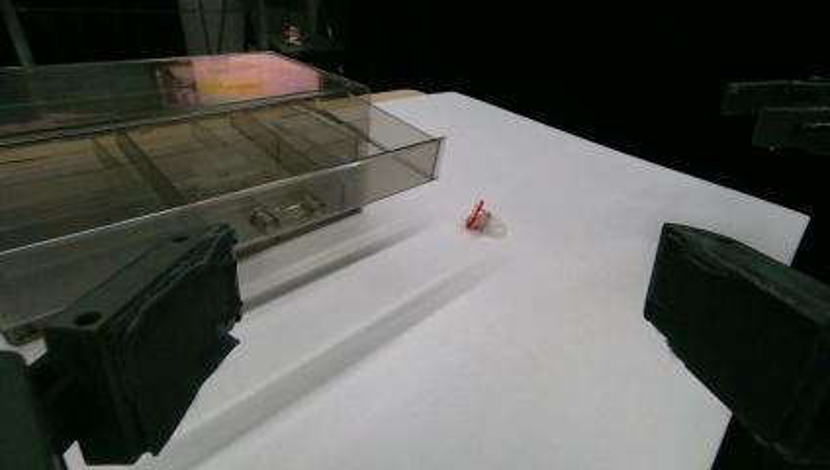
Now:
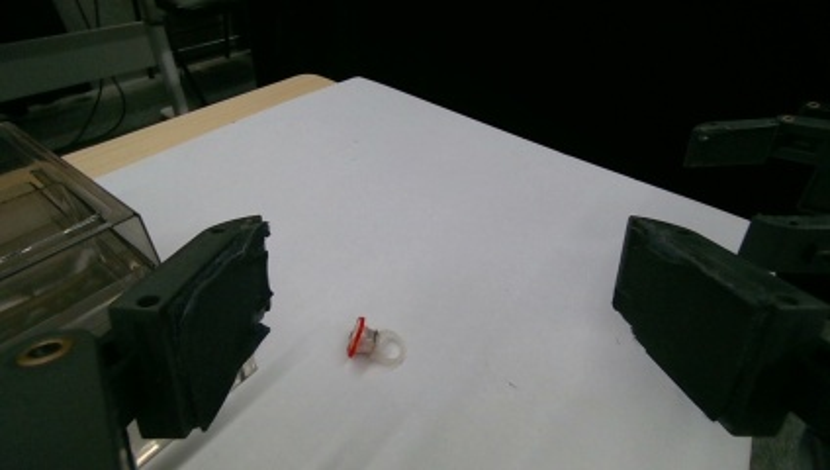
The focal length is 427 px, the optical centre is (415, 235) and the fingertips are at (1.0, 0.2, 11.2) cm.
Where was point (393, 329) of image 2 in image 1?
[500, 218]
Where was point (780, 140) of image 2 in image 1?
[790, 96]
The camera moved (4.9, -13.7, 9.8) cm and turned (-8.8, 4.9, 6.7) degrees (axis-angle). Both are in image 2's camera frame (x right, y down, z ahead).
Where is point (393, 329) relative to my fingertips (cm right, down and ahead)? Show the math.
Match in image 1: (500, 218)
Lens distortion: small
With the camera's turn undone = (500, 218) rotated by (8.8, -4.9, -6.7) degrees = (457, 144)
Parallax in y = 144 − 329 = -185 px
Pixels from centre = 144 − 235 = -91 px
Depth = (focal length × move down − pixels from centre × move ahead) / parallax = (427 × (-13.7) − (-91) × 9.8) / (-185) = (-5849.9 − (-891.8)) / (-185) = -4958.1 / (-185) = 26.8 cm
Right of the camera = (x − centre x) × depth / focal length = (393 − 415) × 26.8 / 427 = -1.4 cm
Down from the camera = (y − centre y) × depth / focal length = (329 − 235) × 26.8 / 427 = 5.9 cm
Offset = (right, down, depth) − fingertips = (-1.4, 5.9, 26.8) − (1.0, 0.2, 11.2) = (-2.4, 5.7, 15.6) cm
Would closing now pinch that exact spot? no
